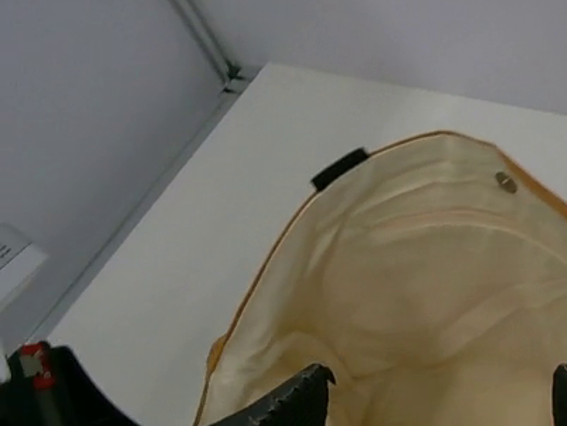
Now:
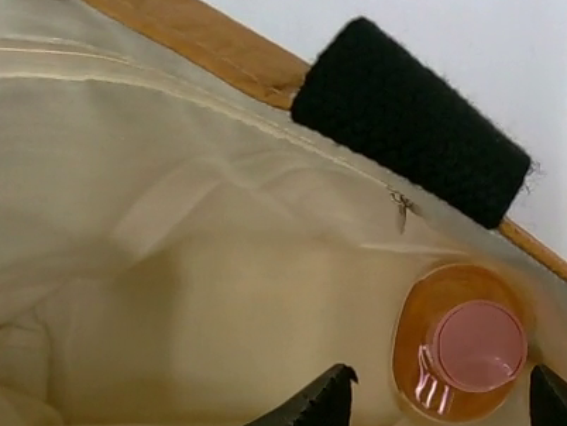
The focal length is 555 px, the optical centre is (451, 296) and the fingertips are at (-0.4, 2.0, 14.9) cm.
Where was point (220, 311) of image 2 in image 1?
[474, 405]
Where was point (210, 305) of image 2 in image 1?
[469, 400]
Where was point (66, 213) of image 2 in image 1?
[432, 307]
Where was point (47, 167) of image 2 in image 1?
[444, 276]
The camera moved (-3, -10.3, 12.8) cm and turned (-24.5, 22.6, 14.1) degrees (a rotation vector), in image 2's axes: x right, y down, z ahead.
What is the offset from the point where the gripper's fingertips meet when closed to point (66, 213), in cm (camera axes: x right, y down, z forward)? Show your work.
Same point in image 1: (432, 307)
Lens distortion: small
Without the rotation = (432, 307) rotated by (24.5, -22.6, -14.1) degrees = (153, 80)
Parallax in y = 80 − 213 = -133 px
Pixels from centre = 80 − 296 = -216 px
Depth = (focal length × move down − pixels from centre × move ahead) / parallax = (555 × (-10.3) − (-216) × 12.8) / (-133) = (-5716.5 − (-2764.8)) / (-133) = -2951.7 / (-133) = 22.2 cm
Right of the camera ≈ -15.6 cm
Down from the camera ≈ -3.4 cm
From the fingertips = (right, down, depth) − fingertips = (-15.6, -3.4, 22.2) − (-0.4, 2.0, 14.9) = (-15.2, -5.4, 7.3) cm
Between the fingers? no
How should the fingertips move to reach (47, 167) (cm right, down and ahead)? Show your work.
Same point in image 1: (444, 276)
Lens distortion: small
Without the rotation = (444, 276) rotated by (24.5, -22.6, -14.1) degrees = (154, 37)
Parallax in y = 37 − 167 = -130 px
Pixels from centre = 37 − 296 = -259 px
Depth = (focal length × move down − pixels from centre × move ahead) / parallax = (555 × (-10.3) − (-259) × 12.8) / (-130) = (-5716.5 − (-3315.2)) / (-130) = -2401.3 / (-130) = 18.5 cm
Right of the camera ≈ -13.7 cm
Down from the camera ≈ -4.4 cm
From the fingertips = (right, down, depth) − fingertips = (-13.7, -4.4, 18.5) − (-0.4, 2.0, 14.9) = (-13.3, -6.4, 3.6) cm
Between the fingers? no
